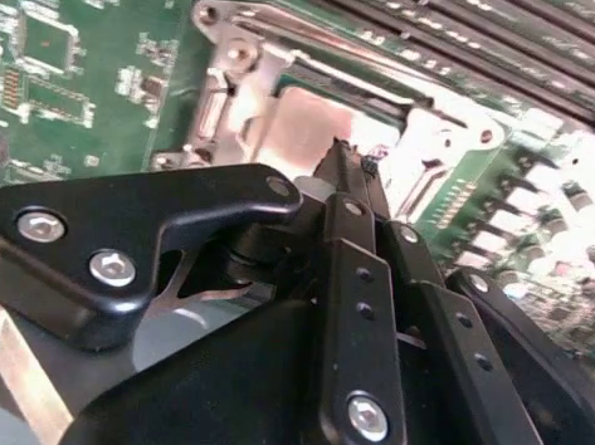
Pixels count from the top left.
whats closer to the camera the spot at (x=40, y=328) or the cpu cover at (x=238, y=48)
spot at (x=40, y=328)
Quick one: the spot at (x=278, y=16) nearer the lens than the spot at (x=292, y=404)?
no
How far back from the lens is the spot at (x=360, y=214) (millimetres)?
122
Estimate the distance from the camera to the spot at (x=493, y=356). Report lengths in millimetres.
86
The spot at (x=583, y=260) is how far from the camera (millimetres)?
187
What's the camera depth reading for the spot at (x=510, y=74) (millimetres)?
143
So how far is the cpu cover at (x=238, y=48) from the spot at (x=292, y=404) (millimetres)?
107
